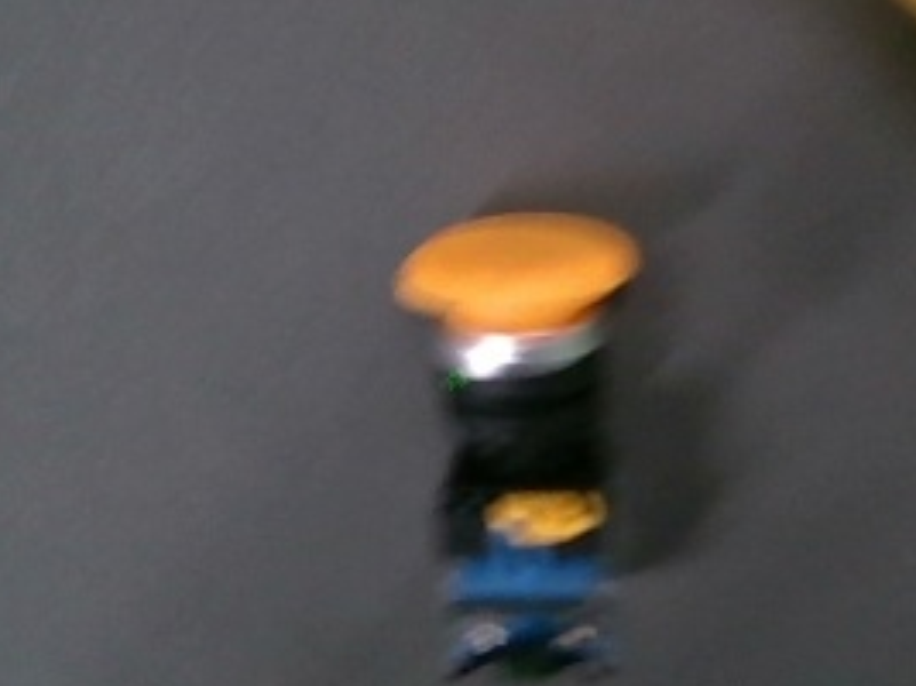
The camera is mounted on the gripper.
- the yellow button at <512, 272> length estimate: 39mm
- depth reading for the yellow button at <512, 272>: 220mm
